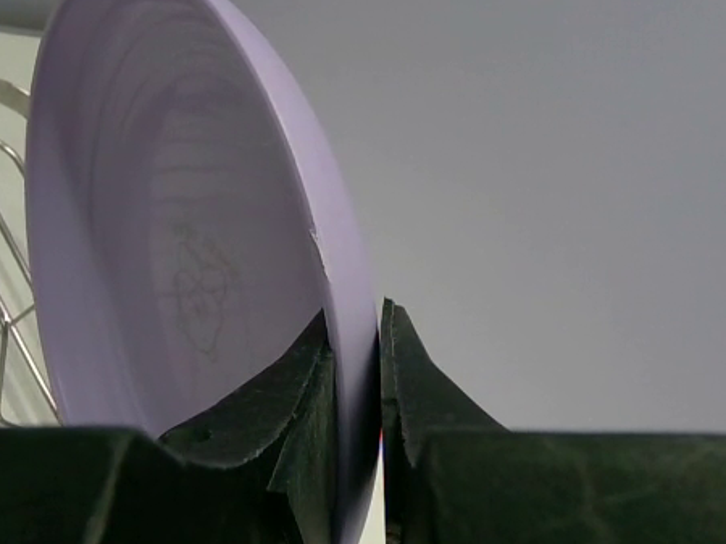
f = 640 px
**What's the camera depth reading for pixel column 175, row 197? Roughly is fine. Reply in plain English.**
Maybe 21 cm.

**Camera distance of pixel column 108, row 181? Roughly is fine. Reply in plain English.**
Around 23 cm.

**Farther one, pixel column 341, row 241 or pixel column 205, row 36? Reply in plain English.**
Pixel column 205, row 36, by depth.

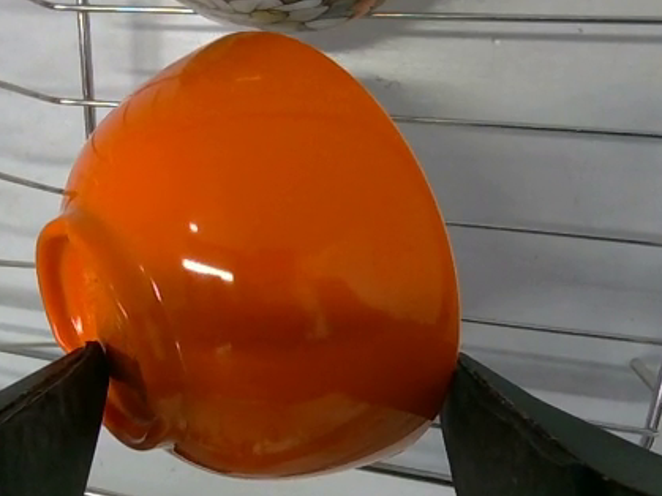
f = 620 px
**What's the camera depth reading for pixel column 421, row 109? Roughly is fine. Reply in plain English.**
Maybe 21 cm.

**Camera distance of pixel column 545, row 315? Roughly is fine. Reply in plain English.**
Around 22 cm.

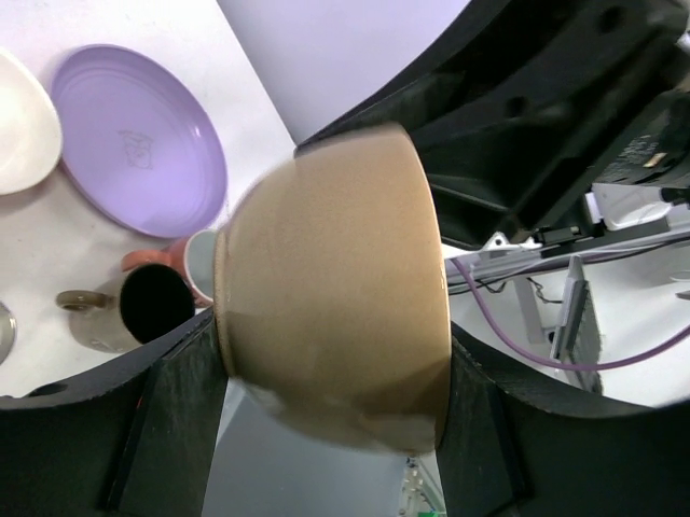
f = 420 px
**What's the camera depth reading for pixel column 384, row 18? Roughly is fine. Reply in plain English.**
Maybe 62 cm.

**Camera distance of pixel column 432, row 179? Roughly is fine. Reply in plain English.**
Around 16 cm.

